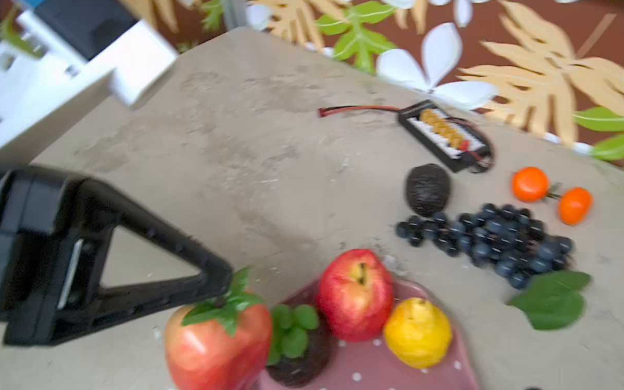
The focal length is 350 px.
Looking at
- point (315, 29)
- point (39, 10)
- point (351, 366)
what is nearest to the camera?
point (39, 10)

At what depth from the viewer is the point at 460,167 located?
46.2 centimetres

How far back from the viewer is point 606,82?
0.44 meters

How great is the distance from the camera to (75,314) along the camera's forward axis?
162 mm

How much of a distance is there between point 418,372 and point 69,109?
0.29 m

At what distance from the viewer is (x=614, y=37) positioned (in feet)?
1.36

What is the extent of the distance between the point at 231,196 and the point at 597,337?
435 mm

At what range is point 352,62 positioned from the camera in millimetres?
717

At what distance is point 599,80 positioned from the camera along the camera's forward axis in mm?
447

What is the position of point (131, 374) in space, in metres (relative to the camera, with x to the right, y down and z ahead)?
(-0.158, 0.150, 0.329)

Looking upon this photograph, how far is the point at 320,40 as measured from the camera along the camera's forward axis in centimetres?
74.5

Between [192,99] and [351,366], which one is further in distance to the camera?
[192,99]

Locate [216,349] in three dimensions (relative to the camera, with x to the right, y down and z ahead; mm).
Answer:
(-49, 77, 190)

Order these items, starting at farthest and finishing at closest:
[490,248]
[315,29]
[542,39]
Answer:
1. [315,29]
2. [542,39]
3. [490,248]

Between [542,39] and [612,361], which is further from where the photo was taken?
[542,39]

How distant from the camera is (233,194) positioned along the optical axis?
0.47 metres

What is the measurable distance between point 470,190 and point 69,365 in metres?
0.47

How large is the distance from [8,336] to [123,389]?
0.20 meters

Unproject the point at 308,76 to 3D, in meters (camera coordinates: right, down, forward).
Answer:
(0.000, -0.199, 0.657)

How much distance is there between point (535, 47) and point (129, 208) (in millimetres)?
556

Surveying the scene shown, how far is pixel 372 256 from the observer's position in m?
0.30

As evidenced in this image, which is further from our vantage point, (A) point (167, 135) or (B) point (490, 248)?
(A) point (167, 135)

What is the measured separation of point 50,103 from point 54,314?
3.15 inches
